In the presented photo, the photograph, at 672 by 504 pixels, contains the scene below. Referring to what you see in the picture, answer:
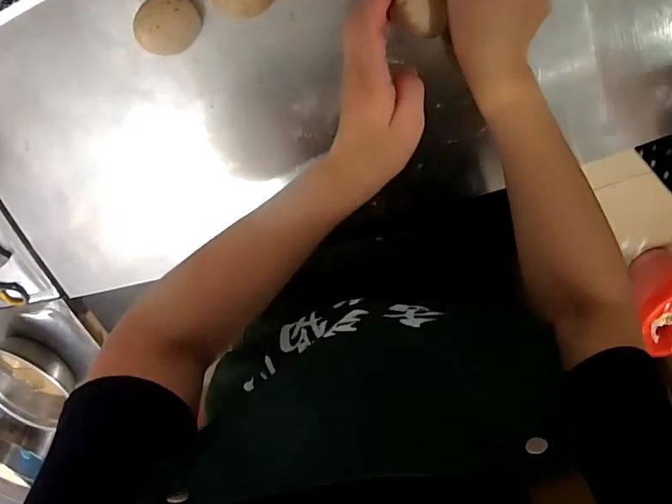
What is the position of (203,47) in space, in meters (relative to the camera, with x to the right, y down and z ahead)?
(-0.112, -0.176, 0.414)

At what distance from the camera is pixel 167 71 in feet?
1.408

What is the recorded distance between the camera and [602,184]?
1350mm

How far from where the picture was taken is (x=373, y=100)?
0.335m

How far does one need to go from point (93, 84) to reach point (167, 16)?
127 mm

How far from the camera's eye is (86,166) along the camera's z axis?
0.493 meters

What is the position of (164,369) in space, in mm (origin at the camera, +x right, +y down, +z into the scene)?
(-115, 83, 341)

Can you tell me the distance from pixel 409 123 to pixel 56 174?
1.244 ft

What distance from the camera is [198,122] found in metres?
0.463

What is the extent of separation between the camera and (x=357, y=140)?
351 mm

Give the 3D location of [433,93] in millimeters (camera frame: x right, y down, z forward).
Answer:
(88, -135, 437)

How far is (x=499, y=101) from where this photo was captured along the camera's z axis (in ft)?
1.135

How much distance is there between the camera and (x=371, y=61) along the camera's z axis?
1.081 feet

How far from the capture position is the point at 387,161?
1.178ft
